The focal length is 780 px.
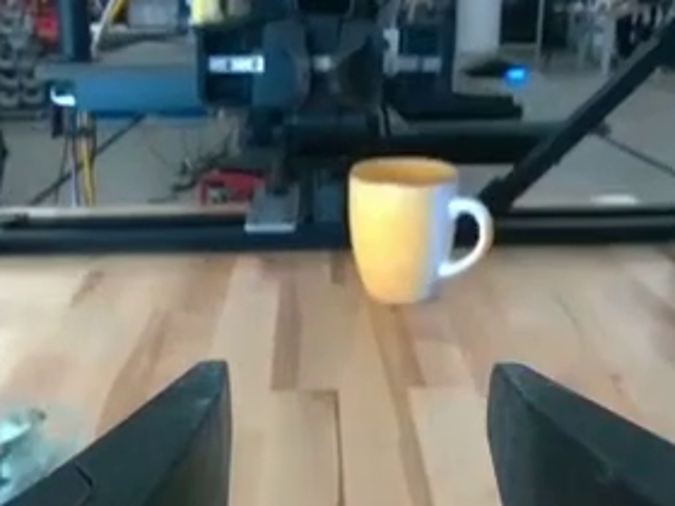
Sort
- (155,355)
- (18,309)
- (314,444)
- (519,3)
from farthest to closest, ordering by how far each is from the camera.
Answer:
(519,3) > (18,309) > (155,355) > (314,444)

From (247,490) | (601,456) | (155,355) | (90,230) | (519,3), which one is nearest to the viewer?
(601,456)

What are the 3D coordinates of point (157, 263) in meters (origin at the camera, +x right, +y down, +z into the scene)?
(-0.126, 0.008, 0.538)

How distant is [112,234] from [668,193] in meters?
0.45

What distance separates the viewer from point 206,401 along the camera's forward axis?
0.292 ft

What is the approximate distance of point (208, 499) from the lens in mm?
86

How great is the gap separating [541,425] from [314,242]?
1.586 feet

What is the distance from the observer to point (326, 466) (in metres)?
0.34

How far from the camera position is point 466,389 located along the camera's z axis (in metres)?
0.40

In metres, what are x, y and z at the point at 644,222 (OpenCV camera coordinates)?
(0.232, -0.023, 0.606)

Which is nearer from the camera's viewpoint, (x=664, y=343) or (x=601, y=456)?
(x=601, y=456)

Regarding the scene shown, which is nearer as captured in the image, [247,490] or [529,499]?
[529,499]

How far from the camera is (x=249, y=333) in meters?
0.45

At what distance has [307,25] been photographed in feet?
1.79

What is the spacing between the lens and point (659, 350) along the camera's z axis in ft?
1.44

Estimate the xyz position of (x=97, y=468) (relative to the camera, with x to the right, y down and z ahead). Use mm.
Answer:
(-22, 20, 71)

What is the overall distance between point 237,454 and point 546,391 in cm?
27.5

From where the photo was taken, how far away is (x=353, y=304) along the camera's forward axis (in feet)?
1.60

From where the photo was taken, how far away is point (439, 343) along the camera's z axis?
0.45 m

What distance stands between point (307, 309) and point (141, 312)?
102mm

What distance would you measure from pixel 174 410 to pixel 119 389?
330 mm

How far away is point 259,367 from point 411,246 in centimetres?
13.0

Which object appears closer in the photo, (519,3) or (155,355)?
(155,355)
